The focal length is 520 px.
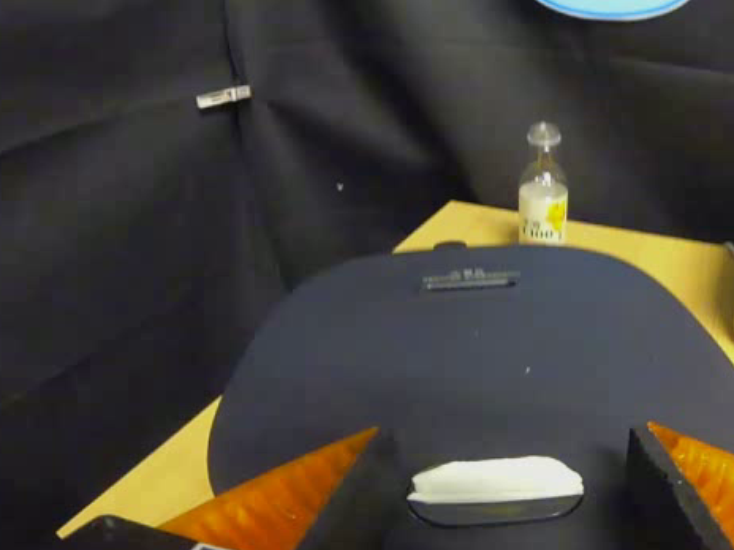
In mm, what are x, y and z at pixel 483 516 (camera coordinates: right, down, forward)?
(29, 83, 134)

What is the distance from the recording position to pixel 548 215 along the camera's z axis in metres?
0.588

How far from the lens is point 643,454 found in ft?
0.392

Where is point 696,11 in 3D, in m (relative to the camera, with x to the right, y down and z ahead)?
(0.420, -0.402, 0.481)

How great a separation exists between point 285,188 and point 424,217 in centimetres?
28.4

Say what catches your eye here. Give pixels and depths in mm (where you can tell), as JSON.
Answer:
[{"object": "pale button", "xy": [495, 478], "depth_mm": 142}, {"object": "rice cooker", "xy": [478, 342]}]

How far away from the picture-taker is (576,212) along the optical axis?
2.393ft

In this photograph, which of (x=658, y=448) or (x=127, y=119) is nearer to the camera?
(x=658, y=448)

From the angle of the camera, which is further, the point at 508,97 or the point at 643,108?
the point at 508,97

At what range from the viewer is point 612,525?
120 millimetres

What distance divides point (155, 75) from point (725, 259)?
0.946 m

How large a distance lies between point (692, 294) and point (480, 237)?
0.315 meters

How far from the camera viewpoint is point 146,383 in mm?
863

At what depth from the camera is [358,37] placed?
0.765 m

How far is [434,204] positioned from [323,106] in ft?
0.926

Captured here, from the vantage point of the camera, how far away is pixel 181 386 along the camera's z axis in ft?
3.055

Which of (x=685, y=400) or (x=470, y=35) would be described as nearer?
(x=685, y=400)

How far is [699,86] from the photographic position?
53.3cm
